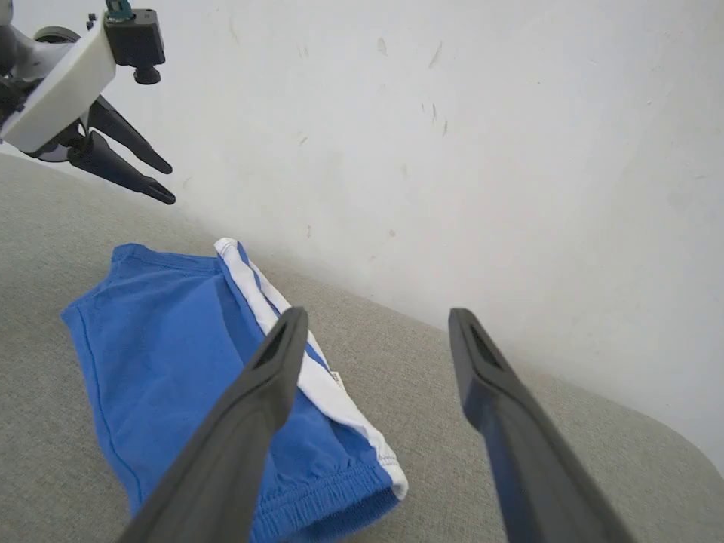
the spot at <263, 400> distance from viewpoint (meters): 0.08
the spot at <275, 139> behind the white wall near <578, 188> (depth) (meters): 0.12
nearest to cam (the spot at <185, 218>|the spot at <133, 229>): spot at <133, 229>
